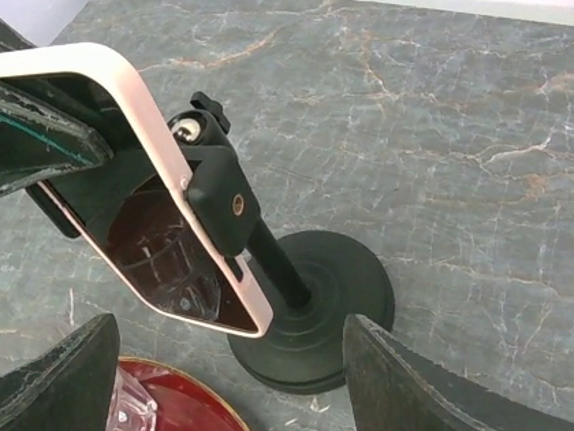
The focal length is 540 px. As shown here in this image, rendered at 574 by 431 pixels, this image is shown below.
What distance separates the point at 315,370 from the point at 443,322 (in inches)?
3.22

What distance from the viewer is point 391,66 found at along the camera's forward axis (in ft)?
1.503

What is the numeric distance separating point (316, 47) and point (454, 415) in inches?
18.20

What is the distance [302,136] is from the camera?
0.449m

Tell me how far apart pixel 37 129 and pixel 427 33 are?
0.378 meters

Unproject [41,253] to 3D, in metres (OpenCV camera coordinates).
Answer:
(-0.229, 0.035, 0.480)

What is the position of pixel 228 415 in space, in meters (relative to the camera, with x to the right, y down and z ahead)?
(-0.034, 0.118, 0.307)

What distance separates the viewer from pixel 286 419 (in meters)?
0.320

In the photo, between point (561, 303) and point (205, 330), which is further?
point (205, 330)

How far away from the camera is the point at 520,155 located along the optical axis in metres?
0.371

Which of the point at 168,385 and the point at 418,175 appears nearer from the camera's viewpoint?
the point at 168,385

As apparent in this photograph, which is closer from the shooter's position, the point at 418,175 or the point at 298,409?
the point at 298,409

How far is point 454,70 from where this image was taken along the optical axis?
43.3 cm

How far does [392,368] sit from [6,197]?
0.549 metres

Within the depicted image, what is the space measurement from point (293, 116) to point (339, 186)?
0.092 meters

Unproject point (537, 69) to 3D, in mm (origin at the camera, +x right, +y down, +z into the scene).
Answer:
(179, -104, 407)

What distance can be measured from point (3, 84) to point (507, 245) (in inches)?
11.43

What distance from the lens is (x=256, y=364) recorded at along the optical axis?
33.1 centimetres

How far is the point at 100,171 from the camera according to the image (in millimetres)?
188

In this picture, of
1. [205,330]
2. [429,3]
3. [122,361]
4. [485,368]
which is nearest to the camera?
[485,368]

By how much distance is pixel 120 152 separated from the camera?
17.4 cm

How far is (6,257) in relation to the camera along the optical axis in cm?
49.3

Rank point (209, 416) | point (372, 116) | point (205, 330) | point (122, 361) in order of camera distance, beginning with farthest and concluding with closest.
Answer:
point (372, 116) > point (205, 330) > point (122, 361) > point (209, 416)
